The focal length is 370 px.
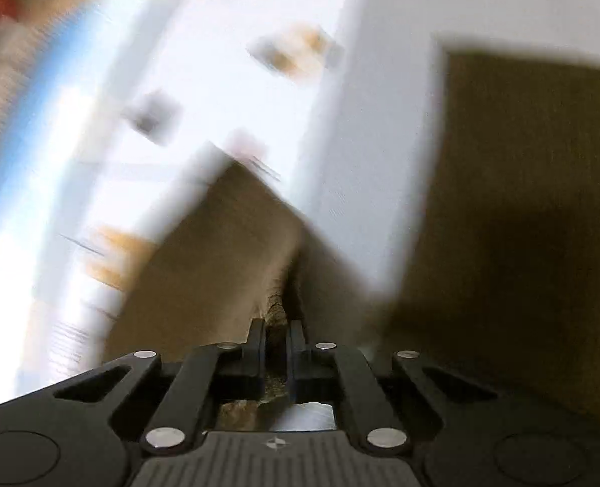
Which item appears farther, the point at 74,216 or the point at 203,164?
the point at 74,216

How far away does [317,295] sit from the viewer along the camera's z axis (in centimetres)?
24.6

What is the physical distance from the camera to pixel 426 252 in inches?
8.86

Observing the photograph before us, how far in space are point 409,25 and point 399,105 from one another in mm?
90

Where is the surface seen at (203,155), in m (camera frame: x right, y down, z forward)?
(-0.089, -0.081, 0.335)

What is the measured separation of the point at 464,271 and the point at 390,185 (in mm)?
78

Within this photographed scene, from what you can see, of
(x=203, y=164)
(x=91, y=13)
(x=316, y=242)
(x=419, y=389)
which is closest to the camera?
(x=419, y=389)

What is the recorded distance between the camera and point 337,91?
11.46 inches

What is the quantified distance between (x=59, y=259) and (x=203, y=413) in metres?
0.442

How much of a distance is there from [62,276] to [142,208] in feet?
0.513

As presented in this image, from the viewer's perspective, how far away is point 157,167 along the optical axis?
363 millimetres

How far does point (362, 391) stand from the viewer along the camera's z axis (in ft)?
0.241

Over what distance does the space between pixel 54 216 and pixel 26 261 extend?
0.089 m

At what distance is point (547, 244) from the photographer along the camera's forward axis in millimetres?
189

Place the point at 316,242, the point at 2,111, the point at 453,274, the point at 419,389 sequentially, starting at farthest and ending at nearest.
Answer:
the point at 2,111 → the point at 316,242 → the point at 453,274 → the point at 419,389

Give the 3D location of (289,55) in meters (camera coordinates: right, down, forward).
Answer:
(-0.008, -0.178, 0.327)

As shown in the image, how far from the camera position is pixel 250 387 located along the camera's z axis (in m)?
0.089

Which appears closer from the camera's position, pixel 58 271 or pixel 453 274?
pixel 453 274

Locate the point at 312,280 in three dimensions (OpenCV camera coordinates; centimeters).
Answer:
(0.8, 2.5, 24.7)

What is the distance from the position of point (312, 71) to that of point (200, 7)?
0.258m

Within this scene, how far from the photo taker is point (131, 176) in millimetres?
379

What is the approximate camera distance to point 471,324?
0.638 ft
